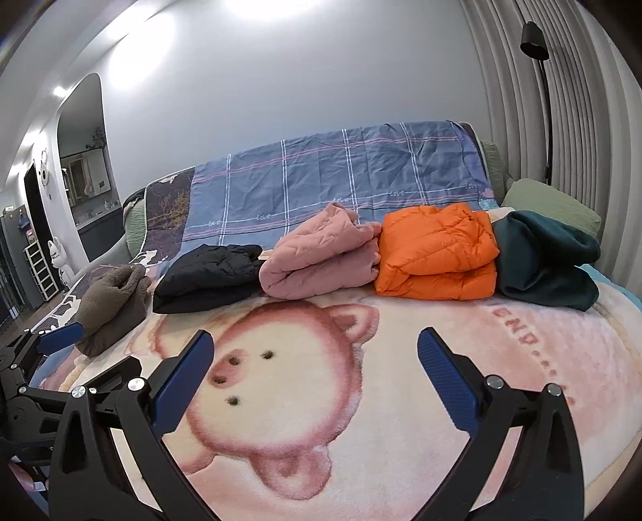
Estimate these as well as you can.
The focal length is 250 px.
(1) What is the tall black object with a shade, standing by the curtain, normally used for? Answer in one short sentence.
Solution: It is a floor lamp used to light up a room.
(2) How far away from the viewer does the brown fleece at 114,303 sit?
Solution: approximately 43.8 centimetres
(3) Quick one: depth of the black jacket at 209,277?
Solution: approximately 43.8 centimetres
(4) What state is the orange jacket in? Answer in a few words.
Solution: Folded up
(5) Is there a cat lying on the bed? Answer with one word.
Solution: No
